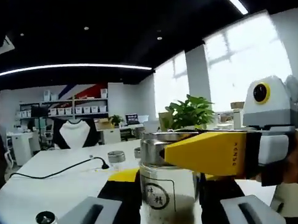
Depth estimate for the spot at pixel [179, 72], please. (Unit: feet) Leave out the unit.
11.4

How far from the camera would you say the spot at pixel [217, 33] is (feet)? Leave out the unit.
7.2

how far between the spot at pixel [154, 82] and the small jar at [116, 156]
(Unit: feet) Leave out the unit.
14.8

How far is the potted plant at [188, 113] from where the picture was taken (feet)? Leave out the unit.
2.9

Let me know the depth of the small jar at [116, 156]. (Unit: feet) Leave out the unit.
1.2

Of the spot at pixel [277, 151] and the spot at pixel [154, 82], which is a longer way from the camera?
spot at pixel [154, 82]

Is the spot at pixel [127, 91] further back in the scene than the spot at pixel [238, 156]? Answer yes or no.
yes

